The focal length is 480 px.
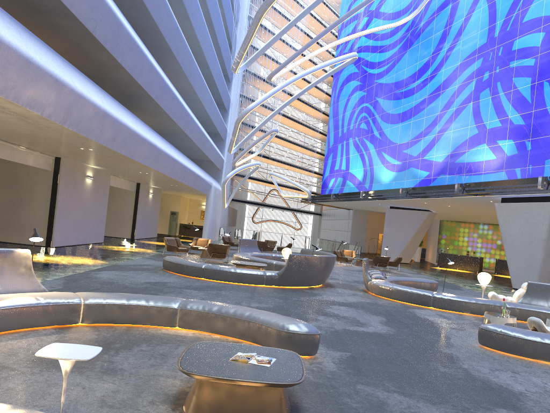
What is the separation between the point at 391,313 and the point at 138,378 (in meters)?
7.22

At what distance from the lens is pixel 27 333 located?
6.10 meters

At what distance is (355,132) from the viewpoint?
3833cm

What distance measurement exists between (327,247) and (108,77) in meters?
41.8

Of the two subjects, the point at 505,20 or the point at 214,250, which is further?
the point at 505,20

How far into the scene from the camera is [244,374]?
4.15m

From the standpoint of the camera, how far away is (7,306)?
5896 mm

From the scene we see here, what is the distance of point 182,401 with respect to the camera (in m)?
4.39

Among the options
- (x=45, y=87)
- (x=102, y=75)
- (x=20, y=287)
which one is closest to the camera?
(x=20, y=287)

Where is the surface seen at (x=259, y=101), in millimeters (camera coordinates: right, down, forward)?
(-868, -6643, 26075)

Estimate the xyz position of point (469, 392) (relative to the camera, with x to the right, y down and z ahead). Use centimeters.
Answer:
(229, 199, 561)

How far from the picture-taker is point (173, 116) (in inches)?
841

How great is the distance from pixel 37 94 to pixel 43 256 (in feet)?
23.4

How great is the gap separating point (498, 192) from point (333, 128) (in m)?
23.5

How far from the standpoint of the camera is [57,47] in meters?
15.5

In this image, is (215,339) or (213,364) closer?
(213,364)

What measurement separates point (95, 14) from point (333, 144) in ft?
106

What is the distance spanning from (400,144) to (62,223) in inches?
858

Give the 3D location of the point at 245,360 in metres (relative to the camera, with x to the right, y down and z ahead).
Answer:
(-0.29, 1.32, 4.56)

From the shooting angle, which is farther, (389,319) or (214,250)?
(214,250)

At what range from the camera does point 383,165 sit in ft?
110

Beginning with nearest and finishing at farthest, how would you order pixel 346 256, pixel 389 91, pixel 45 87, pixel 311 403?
pixel 311 403
pixel 45 87
pixel 346 256
pixel 389 91

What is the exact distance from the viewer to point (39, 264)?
1294cm
